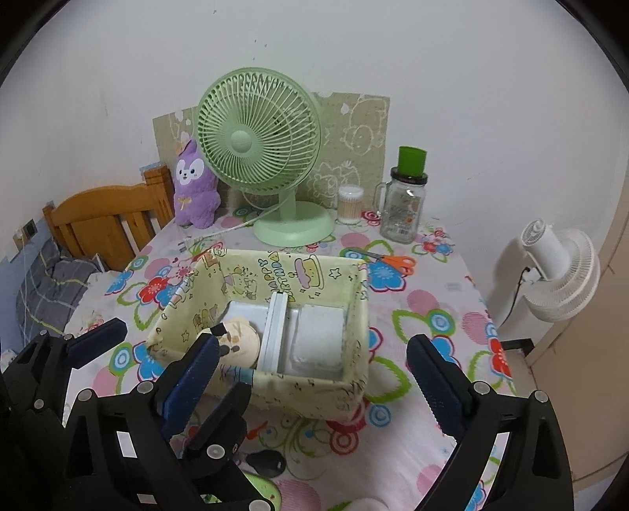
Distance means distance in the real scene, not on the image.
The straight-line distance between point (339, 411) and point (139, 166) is 31 inches.
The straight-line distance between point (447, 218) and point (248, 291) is 21 inches.
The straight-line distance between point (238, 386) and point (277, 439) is 6 inches.
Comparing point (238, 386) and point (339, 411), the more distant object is point (339, 411).
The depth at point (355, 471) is 7 inches.
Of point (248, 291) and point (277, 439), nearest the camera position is point (277, 439).
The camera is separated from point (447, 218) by 22 inches.
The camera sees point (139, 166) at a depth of 22 inches.
